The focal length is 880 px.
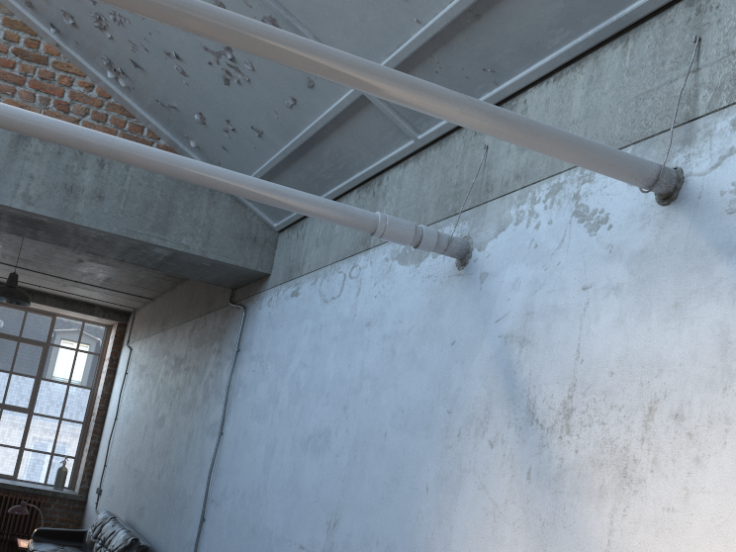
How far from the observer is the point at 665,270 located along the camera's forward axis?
274cm

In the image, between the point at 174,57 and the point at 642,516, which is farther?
the point at 174,57

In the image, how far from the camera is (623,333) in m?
2.84

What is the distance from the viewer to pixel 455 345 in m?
3.84

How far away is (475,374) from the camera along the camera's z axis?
3.63 m

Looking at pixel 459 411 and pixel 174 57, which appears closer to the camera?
pixel 459 411

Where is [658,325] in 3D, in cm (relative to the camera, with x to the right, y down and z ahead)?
(88, 15, 270)

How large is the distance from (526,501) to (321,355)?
2473 mm

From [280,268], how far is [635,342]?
4217mm

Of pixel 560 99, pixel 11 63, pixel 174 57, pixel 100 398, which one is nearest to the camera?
pixel 560 99

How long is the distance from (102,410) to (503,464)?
39.6 ft

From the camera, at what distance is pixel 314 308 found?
18.8 feet

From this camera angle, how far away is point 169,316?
35.5 feet

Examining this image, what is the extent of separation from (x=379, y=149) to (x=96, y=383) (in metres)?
11.2

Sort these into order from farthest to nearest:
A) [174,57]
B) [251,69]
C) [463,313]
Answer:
[174,57]
[251,69]
[463,313]

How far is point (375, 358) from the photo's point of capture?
4.61m

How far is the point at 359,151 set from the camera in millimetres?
5183

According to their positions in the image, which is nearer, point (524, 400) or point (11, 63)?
point (524, 400)

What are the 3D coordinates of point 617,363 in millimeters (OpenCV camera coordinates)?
(794, 280, 2831)

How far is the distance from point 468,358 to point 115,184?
3.78 m

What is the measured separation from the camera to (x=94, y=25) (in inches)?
232

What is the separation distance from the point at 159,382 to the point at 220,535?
4.19m

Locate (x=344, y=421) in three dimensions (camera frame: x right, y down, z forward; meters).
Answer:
(-0.13, 0.80, 4.78)
